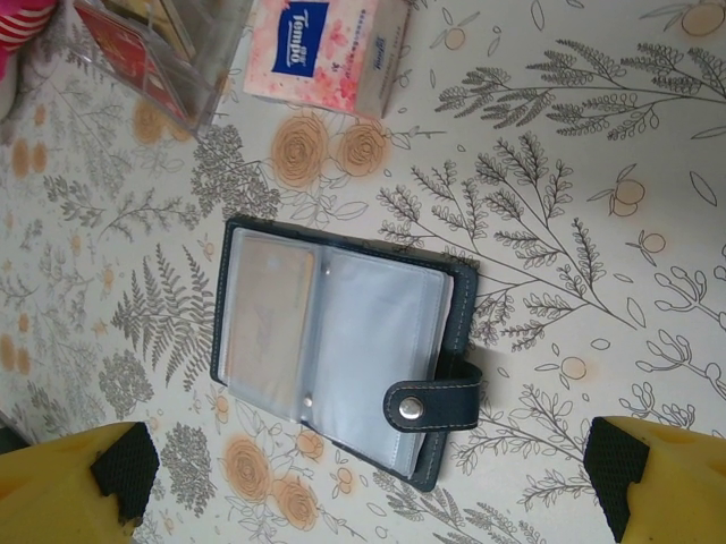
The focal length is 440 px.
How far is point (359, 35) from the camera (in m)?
0.188
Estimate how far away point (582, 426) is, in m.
0.171
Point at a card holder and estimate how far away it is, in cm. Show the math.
Position in the image: (334, 328)
Edge pixels: (326, 435), (368, 247)
Size in pixels = √((368 - 326)² + (435 - 247)²) = 193 px
Real size ≈ 9.9 cm
Depth = focal length · real size / size in pixels = 440 · 9.9 / 193 = 22.6 cm
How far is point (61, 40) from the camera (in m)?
0.381
